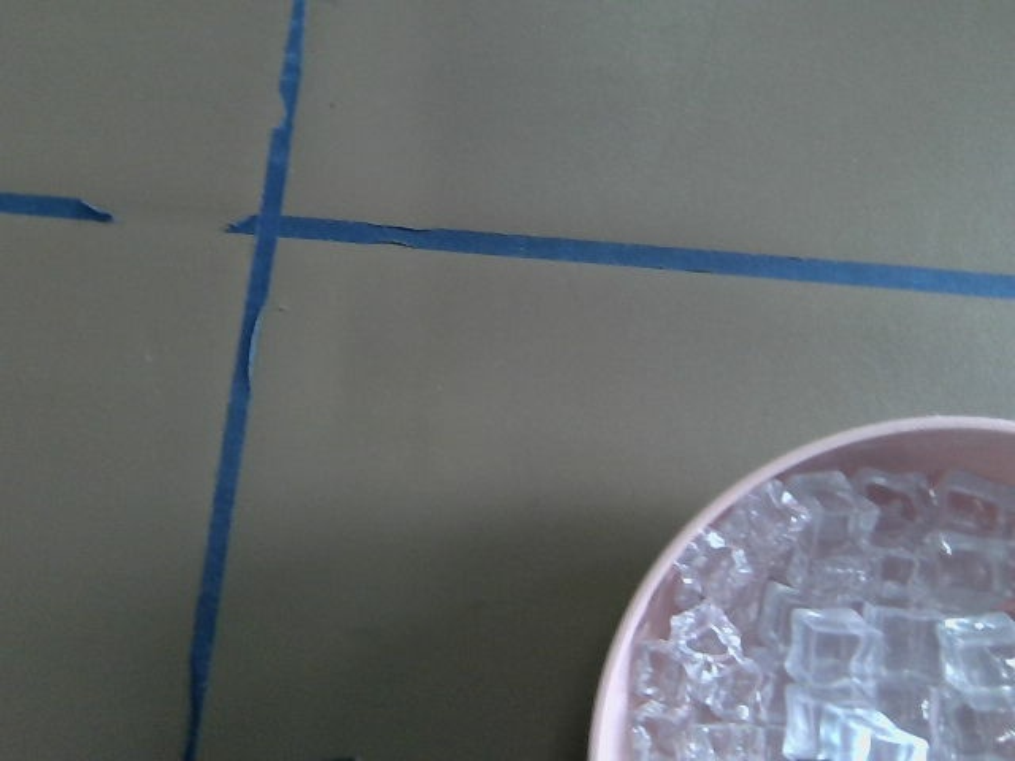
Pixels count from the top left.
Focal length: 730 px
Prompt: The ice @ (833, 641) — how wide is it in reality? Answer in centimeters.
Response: I'd say 2.6 centimeters.

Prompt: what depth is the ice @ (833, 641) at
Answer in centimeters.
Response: It's roughly 24.3 centimeters from the lens.

